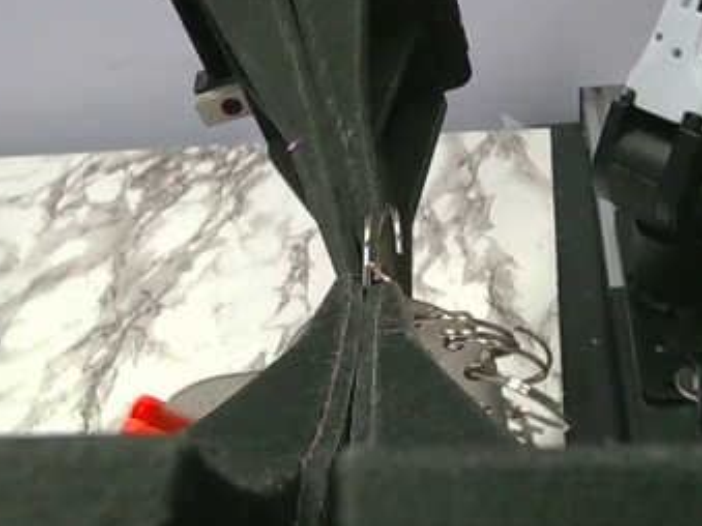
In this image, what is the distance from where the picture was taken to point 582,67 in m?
0.774

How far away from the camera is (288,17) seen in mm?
171

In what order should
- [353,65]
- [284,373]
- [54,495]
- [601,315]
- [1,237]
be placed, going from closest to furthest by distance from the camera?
[54,495]
[284,373]
[353,65]
[601,315]
[1,237]

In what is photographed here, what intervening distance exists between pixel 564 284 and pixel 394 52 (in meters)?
0.426

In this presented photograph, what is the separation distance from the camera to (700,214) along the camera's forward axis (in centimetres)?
45.4

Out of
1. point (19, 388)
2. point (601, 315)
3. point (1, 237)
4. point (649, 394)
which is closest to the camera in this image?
point (649, 394)

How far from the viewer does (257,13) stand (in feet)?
0.562

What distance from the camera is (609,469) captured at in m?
0.033

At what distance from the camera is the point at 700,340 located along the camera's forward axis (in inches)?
19.96

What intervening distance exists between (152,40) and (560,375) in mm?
551

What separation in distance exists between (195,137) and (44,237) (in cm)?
21.3

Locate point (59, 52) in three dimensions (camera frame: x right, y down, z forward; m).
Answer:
(-0.310, -0.224, 0.864)

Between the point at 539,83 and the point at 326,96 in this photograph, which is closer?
the point at 326,96

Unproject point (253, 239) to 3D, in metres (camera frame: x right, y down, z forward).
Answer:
(-0.082, -0.021, 0.700)

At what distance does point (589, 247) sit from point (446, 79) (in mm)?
428

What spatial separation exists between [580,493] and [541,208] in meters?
0.651

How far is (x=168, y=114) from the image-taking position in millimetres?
885

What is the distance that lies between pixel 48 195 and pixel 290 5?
708 mm

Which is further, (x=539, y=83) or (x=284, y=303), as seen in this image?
(x=539, y=83)

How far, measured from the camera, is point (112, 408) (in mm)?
570

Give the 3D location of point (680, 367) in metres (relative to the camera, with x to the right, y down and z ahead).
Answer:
(0.204, 0.065, 0.496)

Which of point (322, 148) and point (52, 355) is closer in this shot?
point (322, 148)

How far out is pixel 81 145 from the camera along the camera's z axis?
3.071ft
